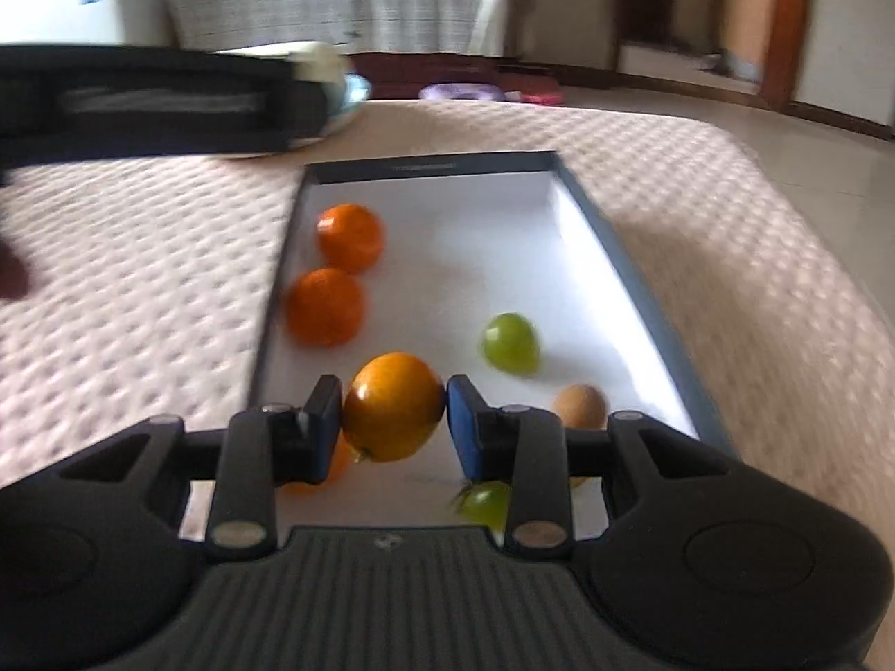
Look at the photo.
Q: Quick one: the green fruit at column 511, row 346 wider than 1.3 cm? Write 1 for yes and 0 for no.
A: 1
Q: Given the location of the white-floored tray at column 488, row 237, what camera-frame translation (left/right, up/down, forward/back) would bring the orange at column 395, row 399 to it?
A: Right: 6.1 cm; up: 5.0 cm; forward: 20.0 cm.
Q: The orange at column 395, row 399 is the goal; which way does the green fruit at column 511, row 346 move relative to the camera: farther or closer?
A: Closer.
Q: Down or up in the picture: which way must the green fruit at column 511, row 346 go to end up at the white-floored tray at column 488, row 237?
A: Up.
